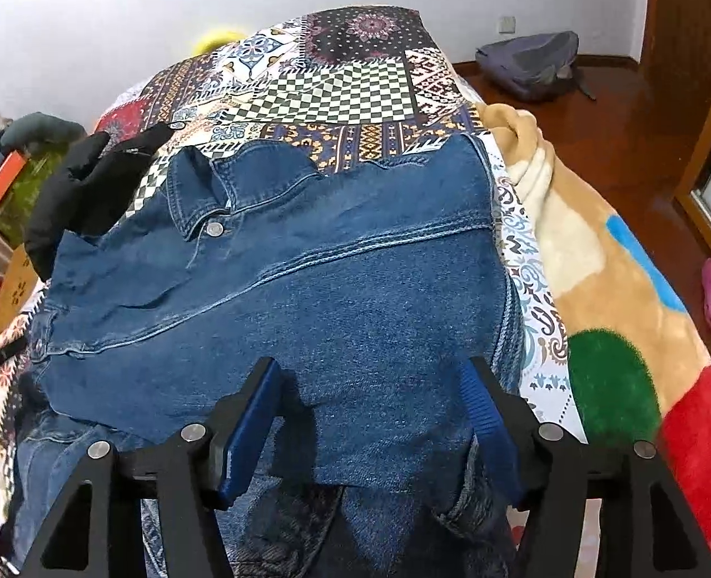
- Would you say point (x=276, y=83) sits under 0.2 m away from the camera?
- no
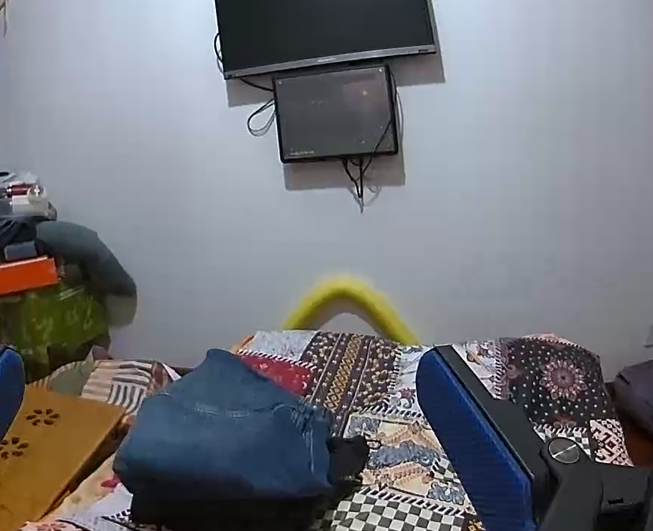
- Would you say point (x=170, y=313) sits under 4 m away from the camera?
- yes
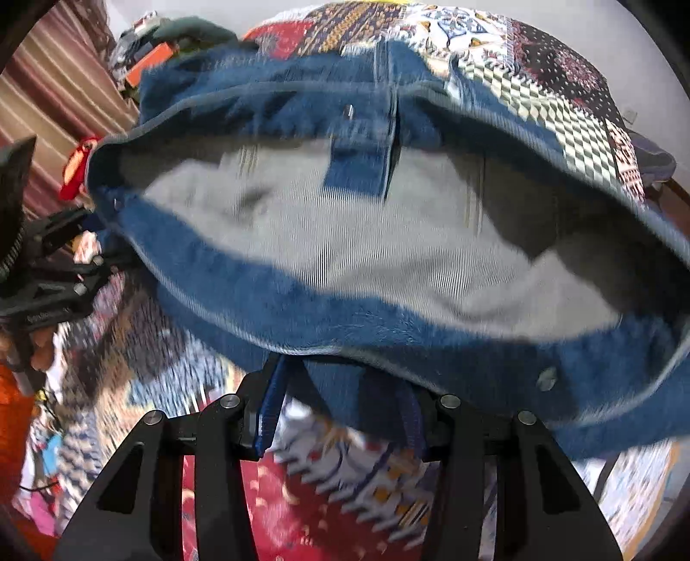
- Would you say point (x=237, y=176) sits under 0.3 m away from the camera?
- yes
